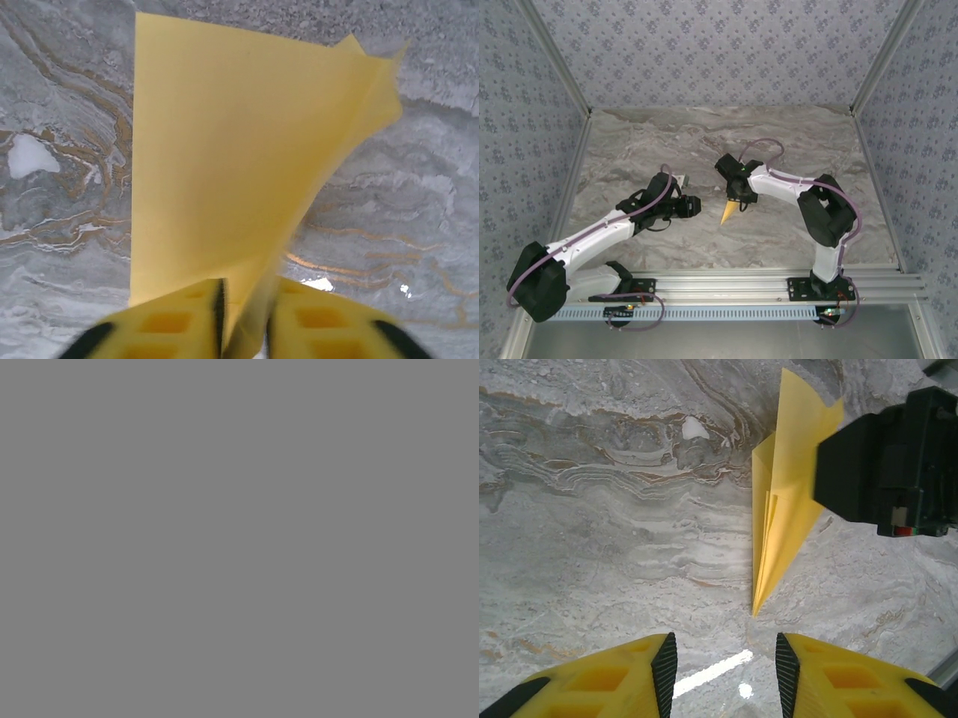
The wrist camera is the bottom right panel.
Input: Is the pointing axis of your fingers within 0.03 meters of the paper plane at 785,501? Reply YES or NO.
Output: NO
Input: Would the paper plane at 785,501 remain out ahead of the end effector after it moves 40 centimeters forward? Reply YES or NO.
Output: NO
